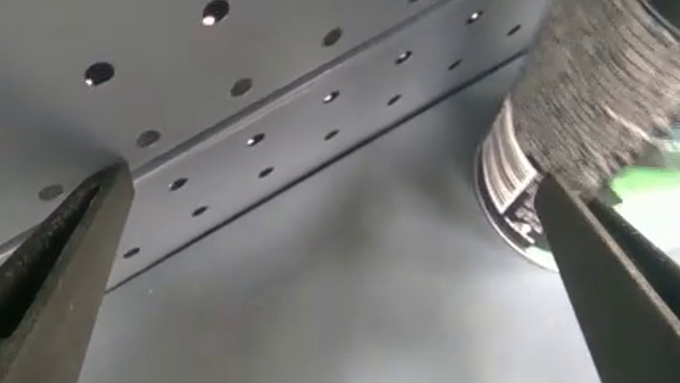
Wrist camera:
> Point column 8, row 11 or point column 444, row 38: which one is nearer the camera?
Depth-wise, of point column 8, row 11 and point column 444, row 38, the nearer is point column 8, row 11.
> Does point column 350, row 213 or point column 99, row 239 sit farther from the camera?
Between point column 350, row 213 and point column 99, row 239, the more distant from the lens is point column 350, row 213.
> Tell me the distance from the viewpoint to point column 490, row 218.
Looking through the camera, point column 490, row 218 is about 6.9 inches away.
